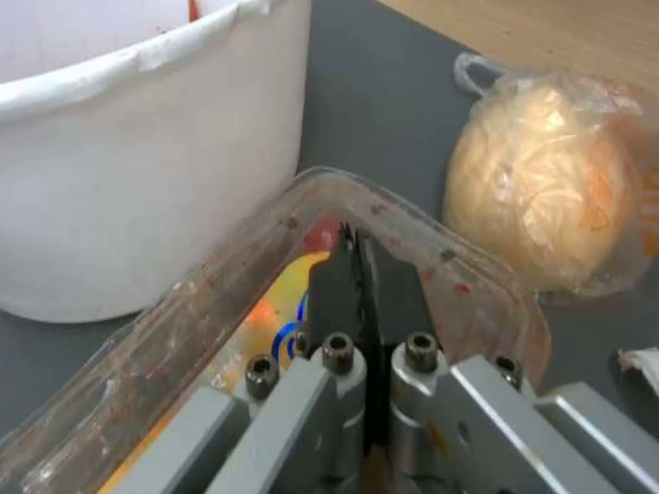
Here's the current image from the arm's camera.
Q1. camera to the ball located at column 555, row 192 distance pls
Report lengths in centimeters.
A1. Somewhere near 14.8cm.

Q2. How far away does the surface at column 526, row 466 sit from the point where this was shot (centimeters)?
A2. Roughly 6.2cm.

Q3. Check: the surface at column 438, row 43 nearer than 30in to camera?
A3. Yes.

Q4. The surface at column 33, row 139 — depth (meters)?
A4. Estimated at 0.105m.

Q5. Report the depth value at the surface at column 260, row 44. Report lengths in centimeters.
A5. Depth: 13.9cm.

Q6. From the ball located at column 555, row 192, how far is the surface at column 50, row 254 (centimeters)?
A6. 19.1cm

